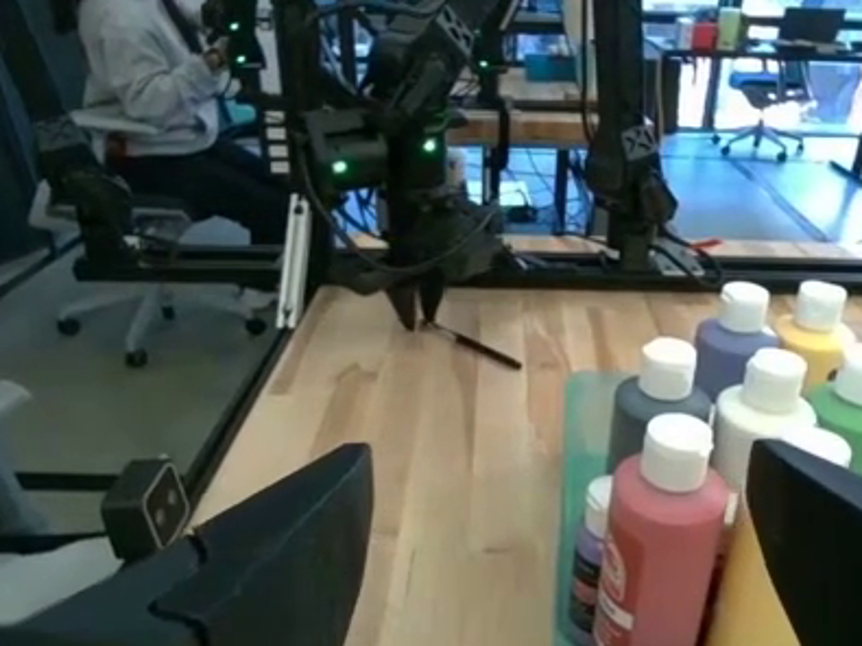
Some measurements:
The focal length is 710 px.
Prompt: Which way and how far, horizontally and vertically, to line the fingers up with the red bottle at (673, 494)? Round it. Don't use digits.
Response: Right two inches, down four inches.

Prompt: What forward distance along the approach axis separates the fingertips from the red bottle at (673, 494)? Round it. Don't use digits.
Response: Six inches.

